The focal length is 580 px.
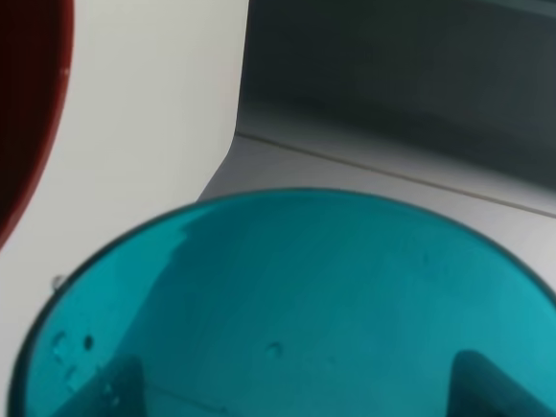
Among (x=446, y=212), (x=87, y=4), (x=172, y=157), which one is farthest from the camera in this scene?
(x=446, y=212)

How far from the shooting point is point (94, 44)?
28.9cm

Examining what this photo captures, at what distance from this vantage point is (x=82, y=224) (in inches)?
12.87

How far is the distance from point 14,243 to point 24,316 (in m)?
0.044

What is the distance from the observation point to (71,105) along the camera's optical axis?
0.285 meters

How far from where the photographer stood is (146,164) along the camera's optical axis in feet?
1.269

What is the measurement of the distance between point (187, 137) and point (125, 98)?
0.383 ft

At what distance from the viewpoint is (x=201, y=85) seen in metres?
0.450

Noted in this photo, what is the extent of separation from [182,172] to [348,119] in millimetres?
324

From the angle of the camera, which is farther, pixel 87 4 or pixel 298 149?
pixel 298 149

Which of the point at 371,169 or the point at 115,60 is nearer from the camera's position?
the point at 115,60

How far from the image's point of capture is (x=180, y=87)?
0.410 metres

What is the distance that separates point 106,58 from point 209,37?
0.148 metres

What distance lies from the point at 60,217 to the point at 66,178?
2.1cm

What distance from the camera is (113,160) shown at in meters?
0.342

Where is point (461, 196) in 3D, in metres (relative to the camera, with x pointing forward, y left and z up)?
(0.659, -0.207, 0.014)

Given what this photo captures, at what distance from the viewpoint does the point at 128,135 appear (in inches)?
13.89

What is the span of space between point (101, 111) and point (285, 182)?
0.363 meters

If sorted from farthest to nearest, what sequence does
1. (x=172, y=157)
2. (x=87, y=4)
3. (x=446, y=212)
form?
(x=446, y=212)
(x=172, y=157)
(x=87, y=4)

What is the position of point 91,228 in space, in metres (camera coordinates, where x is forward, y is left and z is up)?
(0.338, 0.107, -0.012)

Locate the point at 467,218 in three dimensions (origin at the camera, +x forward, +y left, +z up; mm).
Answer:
(639, -206, -11)

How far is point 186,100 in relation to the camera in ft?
1.401
